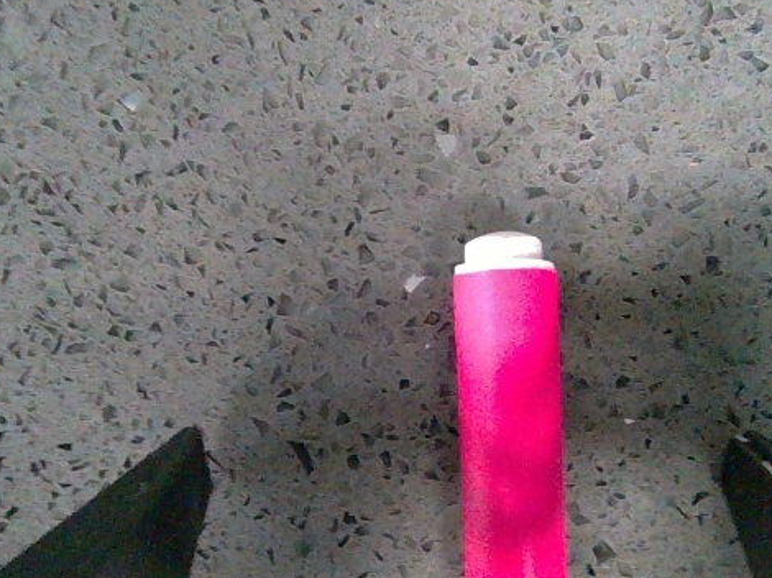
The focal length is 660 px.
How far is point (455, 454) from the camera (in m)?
0.10
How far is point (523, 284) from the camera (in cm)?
9.0
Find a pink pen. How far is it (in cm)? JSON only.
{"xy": [505, 296], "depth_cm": 9.0}
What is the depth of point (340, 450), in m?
0.10
